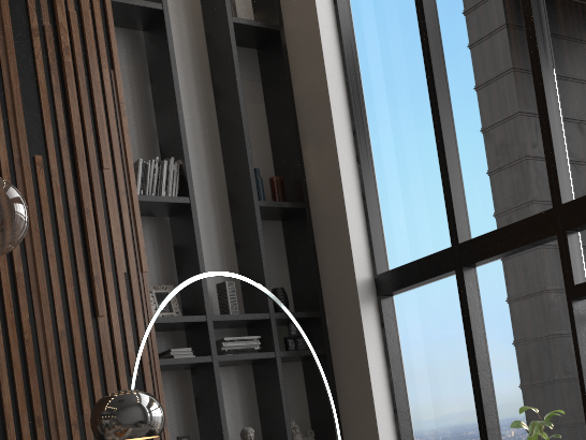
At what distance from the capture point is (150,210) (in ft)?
21.9

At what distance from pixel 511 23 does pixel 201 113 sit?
2.43m

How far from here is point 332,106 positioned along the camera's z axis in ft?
22.9

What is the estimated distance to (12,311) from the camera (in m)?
5.54

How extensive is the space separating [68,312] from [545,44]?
10.5 feet

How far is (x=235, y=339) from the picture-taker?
6577 millimetres

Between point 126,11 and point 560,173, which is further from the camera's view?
point 126,11

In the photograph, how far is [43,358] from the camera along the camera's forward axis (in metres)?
5.56

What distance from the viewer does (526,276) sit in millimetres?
5715

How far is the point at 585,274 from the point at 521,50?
141 cm

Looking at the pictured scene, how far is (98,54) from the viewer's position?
21.0 feet

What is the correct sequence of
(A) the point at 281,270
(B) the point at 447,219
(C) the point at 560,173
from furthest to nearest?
1. (A) the point at 281,270
2. (B) the point at 447,219
3. (C) the point at 560,173

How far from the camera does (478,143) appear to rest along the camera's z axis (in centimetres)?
612

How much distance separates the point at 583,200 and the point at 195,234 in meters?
2.62

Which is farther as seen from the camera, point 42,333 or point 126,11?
point 126,11

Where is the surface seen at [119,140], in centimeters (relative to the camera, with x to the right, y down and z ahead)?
(-110, -49, 629)

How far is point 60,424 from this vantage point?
5.48m

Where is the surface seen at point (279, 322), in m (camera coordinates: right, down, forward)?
(-0.10, 0.75, 6.94)

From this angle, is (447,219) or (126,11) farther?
(126,11)

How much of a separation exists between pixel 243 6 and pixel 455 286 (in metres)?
2.77

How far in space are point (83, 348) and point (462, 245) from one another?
245cm

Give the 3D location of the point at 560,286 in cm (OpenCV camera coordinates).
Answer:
(157, 38, 549)

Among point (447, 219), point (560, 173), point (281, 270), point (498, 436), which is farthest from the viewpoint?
point (281, 270)
